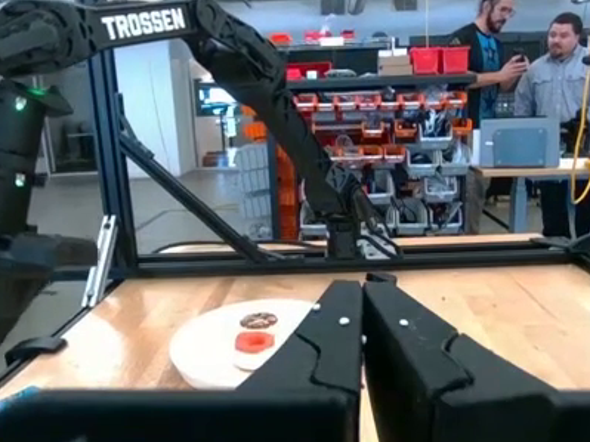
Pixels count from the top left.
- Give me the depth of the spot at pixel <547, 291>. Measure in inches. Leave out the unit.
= 25.2
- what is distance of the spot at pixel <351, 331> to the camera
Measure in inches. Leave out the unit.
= 3.0
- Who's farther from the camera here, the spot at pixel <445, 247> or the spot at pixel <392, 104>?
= spot at pixel <392, 104>
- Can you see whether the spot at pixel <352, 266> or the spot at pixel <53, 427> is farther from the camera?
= spot at pixel <352, 266>
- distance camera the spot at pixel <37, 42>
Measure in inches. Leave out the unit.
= 14.4
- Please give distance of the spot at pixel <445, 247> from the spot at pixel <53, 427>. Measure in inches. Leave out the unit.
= 32.4
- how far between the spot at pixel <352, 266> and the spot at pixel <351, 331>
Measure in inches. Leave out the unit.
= 27.1
